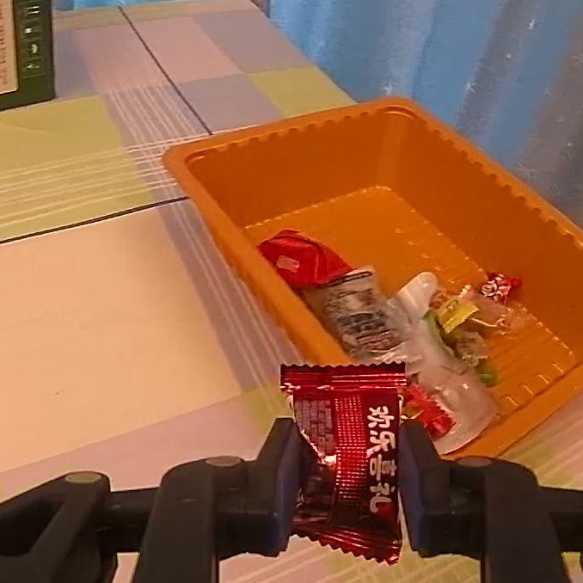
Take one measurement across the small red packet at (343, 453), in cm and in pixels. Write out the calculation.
Real size ≈ 4.6 cm
Opposite edges: (343, 366), (343, 550)
Size in pixels = 550 − 366 = 184 px
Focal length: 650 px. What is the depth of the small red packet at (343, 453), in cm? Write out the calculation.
Distance from the camera = focal length × real size / size in pixels = 650 × 4.6 / 184 = 16.2 cm
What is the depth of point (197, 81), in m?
0.595
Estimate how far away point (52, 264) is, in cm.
39.4
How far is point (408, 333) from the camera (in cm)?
37.3
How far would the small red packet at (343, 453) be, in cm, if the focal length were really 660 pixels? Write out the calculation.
Distance from the camera = focal length × real size / size in pixels = 660 × 4.6 / 184 = 16.5 cm
